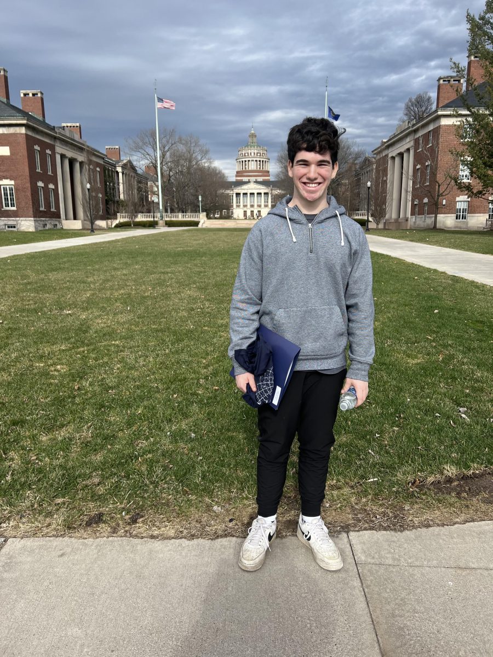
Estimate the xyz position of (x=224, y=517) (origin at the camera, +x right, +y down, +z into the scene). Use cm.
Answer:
(-12, 109, 253)

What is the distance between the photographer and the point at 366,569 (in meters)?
2.15

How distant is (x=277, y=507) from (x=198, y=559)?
1.65 ft

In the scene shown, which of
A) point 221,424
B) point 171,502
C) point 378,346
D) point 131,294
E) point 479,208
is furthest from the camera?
point 479,208

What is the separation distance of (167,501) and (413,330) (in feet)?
15.8

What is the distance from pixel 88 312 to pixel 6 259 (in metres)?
9.77

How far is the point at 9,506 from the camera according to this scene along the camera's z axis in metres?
2.60

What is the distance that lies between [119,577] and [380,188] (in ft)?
192

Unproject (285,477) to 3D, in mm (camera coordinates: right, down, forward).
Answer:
(231, 882, 2600)

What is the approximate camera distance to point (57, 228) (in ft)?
155

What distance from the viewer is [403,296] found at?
28.5 ft

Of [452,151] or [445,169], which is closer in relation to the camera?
[452,151]

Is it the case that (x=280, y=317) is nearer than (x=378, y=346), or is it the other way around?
(x=280, y=317)

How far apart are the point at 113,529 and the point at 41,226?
48738mm

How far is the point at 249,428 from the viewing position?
3.56 m

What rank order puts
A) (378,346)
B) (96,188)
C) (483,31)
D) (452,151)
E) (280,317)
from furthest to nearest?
(96,188) > (452,151) > (483,31) > (378,346) > (280,317)

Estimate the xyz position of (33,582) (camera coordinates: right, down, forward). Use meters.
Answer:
(-1.00, 1.19, 2.05)

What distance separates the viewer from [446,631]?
5.88 feet

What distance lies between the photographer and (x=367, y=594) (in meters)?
2.00

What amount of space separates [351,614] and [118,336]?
4.89 metres

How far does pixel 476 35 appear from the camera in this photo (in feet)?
48.0

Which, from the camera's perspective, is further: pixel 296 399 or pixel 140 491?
pixel 140 491

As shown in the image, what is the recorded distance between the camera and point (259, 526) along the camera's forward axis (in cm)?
233
